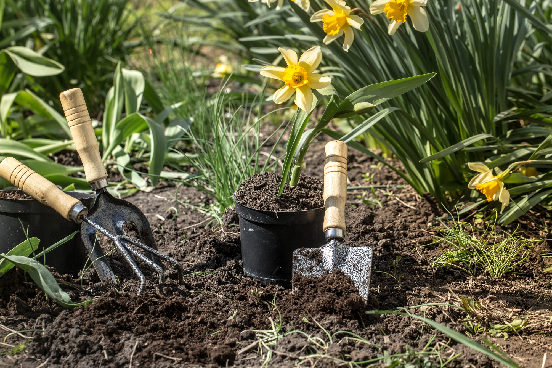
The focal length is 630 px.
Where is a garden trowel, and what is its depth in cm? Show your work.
Location: (335, 228)
Endpoints: (332, 140), (365, 299)
Span in pixels = sqrt((365 - 332)**2 + (299 - 140)**2) = 162 px
Physical span ~ 19.7 cm
Depth = focal length * physical span / span in pixels = 630 * 19.7 / 162 = 76.6 cm
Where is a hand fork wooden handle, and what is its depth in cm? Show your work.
Location: (84, 137)
Endpoints: (68, 89), (100, 188)
Span in pixels = sqrt((100 - 68)**2 + (188 - 89)**2) = 104 px
Physical span ~ 13.3 cm
Depth = focal length * physical span / span in pixels = 630 * 13.3 / 104 = 80.6 cm
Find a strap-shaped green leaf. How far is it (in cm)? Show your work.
Location: (383, 92)
Endpoints: (337, 108), (436, 73)
Span in pixels = sqrt((436 - 337)**2 + (108 - 73)**2) = 105 px
Physical span ~ 12.8 cm
Depth = focal length * physical span / span in pixels = 630 * 12.8 / 105 = 76.8 cm
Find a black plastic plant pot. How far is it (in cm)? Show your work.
Location: (276, 240)
Endpoints: (241, 259), (323, 214)
Span in pixels = sqrt((323 - 241)**2 + (259 - 214)**2) = 94 px
Physical span ~ 11.7 cm
Depth = focal length * physical span / span in pixels = 630 * 11.7 / 94 = 78.4 cm
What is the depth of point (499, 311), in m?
0.73
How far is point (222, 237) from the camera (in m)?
0.89
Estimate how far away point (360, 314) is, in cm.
71.2
